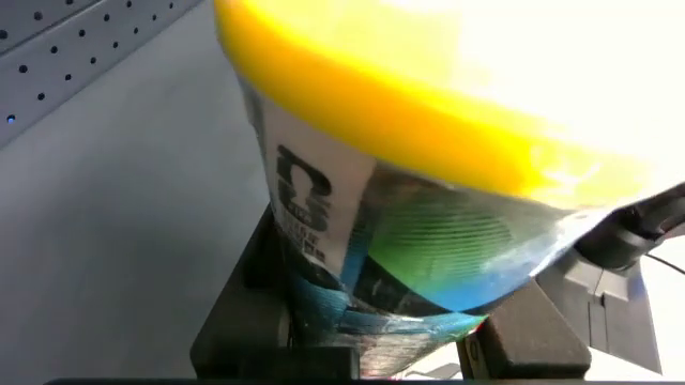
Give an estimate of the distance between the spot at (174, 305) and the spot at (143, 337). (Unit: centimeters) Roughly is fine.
2 centimeters
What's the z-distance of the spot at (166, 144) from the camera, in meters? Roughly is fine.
0.27 meters
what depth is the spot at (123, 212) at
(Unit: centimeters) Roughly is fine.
23 centimeters
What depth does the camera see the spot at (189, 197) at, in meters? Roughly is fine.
0.25 meters
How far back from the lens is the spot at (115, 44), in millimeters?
308 millimeters
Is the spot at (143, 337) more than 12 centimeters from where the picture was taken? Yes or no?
yes
